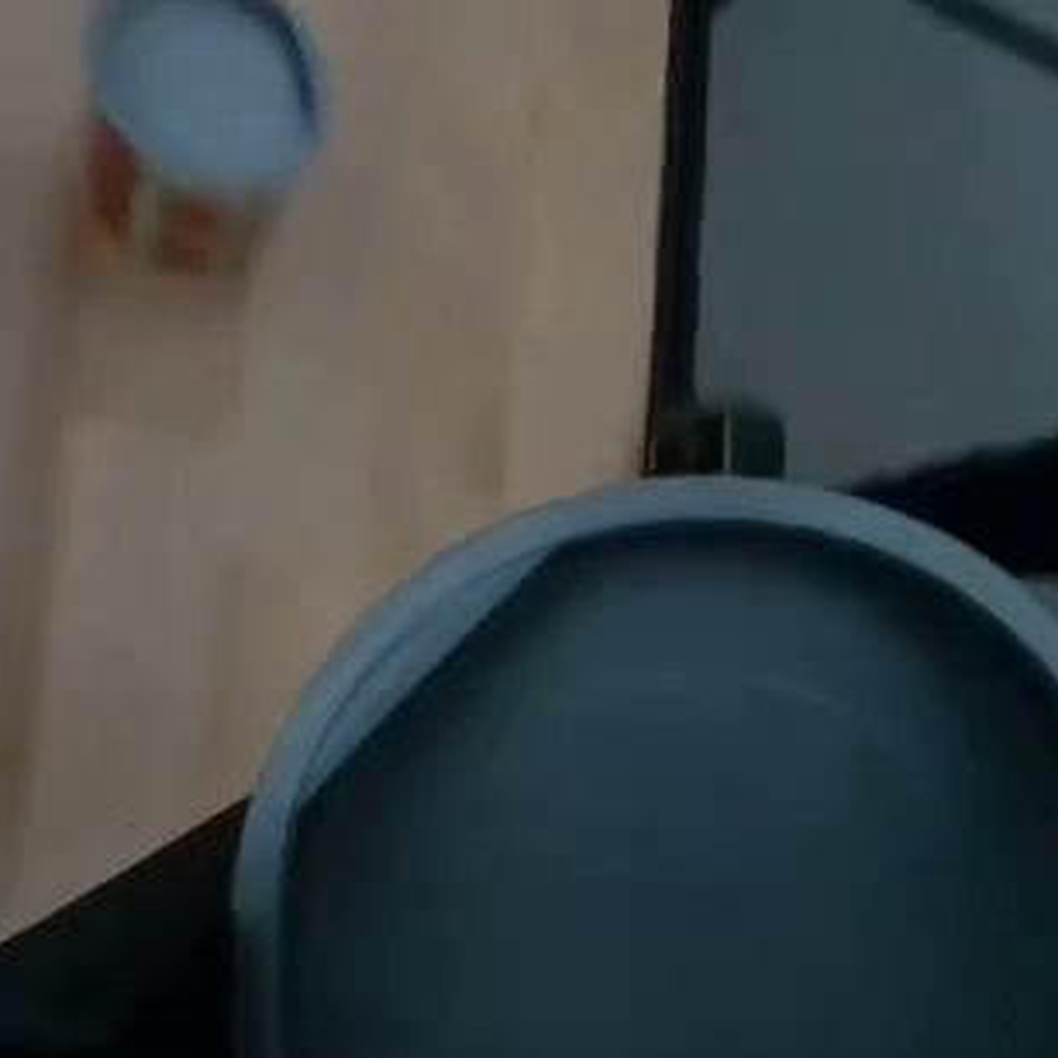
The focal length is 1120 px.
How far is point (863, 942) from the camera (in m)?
0.080
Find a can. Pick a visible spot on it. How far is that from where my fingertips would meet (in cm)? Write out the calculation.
Where the fingertips would meet: at (687, 825), depth ~ 11.0 cm
Can: at (205, 74), depth ~ 30.1 cm
Forward = object depth - fingertip depth = 30.1 - 11.0 = 19.1 cm
Right of the fingertips ~ -11.3 cm
Down from the fingertips ~ -17.0 cm
Distance = sqrt(forward**2 + right**2 + down**2) = sqrt(19.1**2 + (-11.3)**2 + (-17.0)**2) = 28.0 cm
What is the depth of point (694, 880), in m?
0.081
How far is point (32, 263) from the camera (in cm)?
32.3
